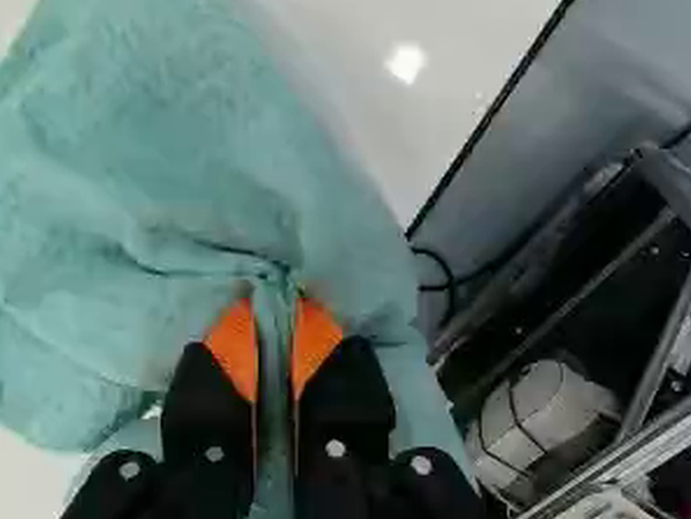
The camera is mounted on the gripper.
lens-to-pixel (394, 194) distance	188 mm.
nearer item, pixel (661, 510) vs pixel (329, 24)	Pixel (329, 24).
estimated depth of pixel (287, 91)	165 mm.
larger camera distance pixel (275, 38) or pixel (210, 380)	Pixel (275, 38).
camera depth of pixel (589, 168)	923 mm.
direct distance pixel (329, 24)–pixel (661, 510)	492 mm.
